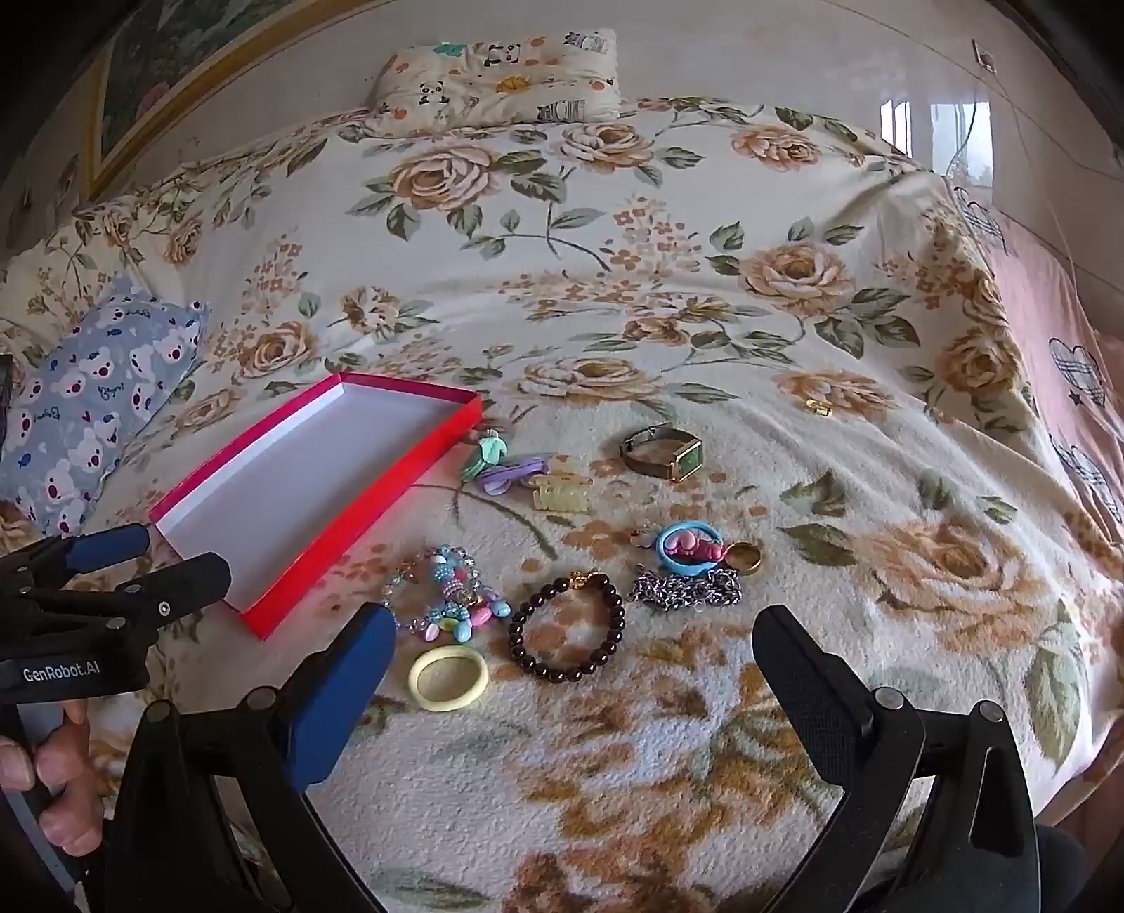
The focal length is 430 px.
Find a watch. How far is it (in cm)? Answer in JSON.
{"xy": [664, 454], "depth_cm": 32.9}
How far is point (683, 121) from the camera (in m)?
0.51
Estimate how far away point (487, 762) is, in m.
0.15
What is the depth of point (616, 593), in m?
0.23
